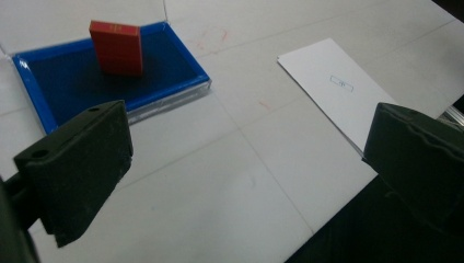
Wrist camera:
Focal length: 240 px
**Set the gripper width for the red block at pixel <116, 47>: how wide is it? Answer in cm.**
3.5 cm.

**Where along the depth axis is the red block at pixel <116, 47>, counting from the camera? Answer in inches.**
7.0 in.

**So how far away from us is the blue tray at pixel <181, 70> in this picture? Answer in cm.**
21.9 cm.

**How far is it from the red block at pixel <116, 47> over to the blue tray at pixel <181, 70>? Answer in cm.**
5.8 cm.

